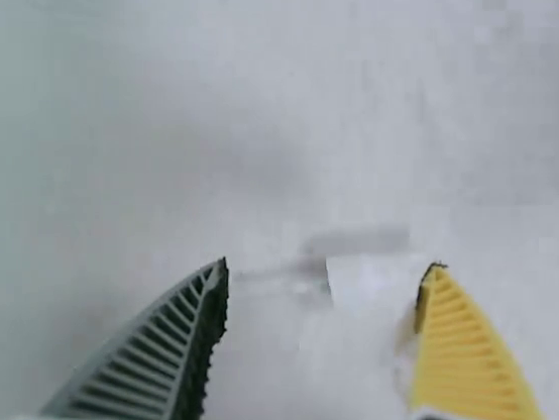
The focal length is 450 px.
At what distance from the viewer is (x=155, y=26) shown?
0.704 feet

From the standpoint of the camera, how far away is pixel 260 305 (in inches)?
8.07

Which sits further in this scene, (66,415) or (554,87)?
(554,87)

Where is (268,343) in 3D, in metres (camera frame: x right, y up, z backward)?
(-0.005, -0.060, -0.204)

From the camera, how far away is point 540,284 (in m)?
0.185

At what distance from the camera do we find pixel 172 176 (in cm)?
21.2

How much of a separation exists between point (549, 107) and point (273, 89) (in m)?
0.113

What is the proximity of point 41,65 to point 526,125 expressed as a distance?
224 mm

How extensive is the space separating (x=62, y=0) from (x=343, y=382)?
0.226m

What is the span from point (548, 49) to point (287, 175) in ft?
0.383

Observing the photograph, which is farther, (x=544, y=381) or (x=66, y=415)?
(x=544, y=381)

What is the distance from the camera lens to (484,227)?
18.9 cm

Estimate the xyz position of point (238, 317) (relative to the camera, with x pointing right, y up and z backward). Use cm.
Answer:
(-1.9, -4.9, -20.7)

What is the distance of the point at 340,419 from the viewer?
199 mm

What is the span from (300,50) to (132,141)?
0.089m

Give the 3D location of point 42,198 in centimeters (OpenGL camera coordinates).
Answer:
(-11.6, 0.6, -22.2)

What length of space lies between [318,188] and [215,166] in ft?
0.159

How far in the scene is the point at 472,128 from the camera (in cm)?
19.1

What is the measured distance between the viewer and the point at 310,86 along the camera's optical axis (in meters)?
0.202

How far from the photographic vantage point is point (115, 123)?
0.711 ft
